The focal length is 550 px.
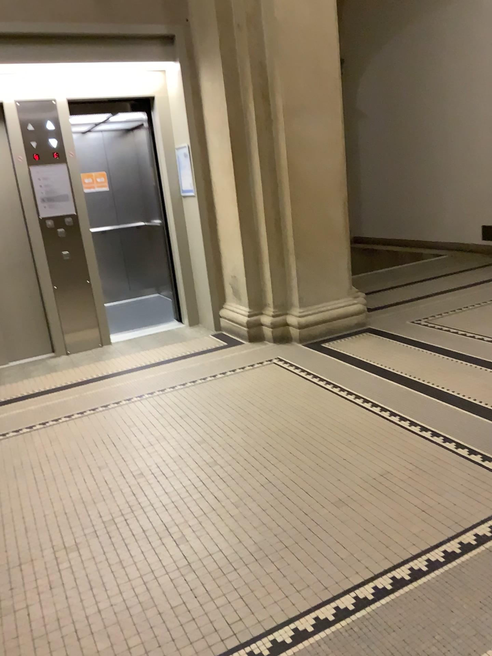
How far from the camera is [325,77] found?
4.42 metres

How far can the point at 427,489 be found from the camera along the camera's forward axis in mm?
2346

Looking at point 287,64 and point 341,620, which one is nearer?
point 341,620

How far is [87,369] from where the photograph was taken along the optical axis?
14.8ft

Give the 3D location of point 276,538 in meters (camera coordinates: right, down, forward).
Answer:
(0.13, 0.86, 2.15)

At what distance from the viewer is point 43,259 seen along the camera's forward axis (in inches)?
189

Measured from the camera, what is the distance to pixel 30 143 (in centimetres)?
464

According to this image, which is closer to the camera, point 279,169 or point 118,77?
point 279,169

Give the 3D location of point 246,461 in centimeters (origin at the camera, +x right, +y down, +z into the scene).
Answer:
(1, 72, 278)

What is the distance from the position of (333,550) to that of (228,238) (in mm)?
3262

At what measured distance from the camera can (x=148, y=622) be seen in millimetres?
1787

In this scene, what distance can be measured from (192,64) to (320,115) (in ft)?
3.93

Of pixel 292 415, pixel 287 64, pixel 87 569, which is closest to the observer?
pixel 87 569

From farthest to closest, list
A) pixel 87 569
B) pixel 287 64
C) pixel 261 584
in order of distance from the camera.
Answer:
pixel 287 64 > pixel 87 569 > pixel 261 584

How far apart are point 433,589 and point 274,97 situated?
3601 millimetres

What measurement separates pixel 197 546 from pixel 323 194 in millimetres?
3213

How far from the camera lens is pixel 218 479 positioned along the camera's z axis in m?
2.63

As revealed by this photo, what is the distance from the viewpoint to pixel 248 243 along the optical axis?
15.6 feet

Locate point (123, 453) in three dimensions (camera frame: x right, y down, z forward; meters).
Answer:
(-0.67, 0.73, 3.00)

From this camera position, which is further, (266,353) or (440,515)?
(266,353)

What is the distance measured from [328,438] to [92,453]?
1.31m

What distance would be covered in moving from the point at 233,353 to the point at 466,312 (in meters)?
2.09

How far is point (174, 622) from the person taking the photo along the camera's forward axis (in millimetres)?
1774
